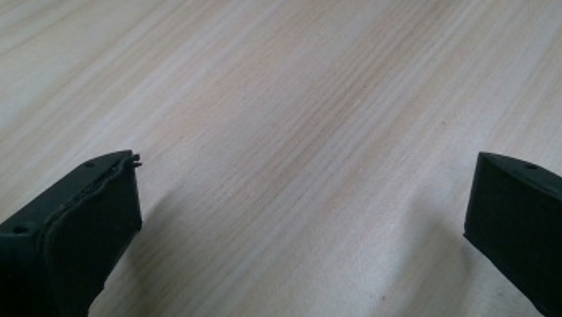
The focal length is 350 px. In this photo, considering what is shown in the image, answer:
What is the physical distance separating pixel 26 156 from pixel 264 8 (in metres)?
0.097

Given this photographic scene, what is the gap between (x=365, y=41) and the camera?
5.12 inches

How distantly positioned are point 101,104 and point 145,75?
0.058ft

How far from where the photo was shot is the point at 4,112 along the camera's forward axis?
0.365 ft

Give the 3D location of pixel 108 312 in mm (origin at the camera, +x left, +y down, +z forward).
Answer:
(45, 40, 91)

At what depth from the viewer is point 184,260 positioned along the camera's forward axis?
9.7cm

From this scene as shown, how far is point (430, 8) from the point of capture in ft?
0.453

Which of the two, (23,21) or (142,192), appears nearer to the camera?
(142,192)

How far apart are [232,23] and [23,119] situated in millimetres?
78

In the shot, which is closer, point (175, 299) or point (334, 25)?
point (175, 299)

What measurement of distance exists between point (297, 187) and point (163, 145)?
0.044m

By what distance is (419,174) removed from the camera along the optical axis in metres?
0.111

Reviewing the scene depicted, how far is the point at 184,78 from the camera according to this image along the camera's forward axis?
0.393 ft

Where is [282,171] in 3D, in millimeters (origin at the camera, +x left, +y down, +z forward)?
(0, 4, 109)

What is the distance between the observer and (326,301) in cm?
9.5

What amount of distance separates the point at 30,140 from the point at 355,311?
4.34 inches

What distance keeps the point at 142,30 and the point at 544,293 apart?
0.454 feet

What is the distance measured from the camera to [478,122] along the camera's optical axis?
119 mm

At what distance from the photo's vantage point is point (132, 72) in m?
0.120

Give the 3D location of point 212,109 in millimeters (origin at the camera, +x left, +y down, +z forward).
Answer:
(23, -16, 116)

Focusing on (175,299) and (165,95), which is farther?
(165,95)
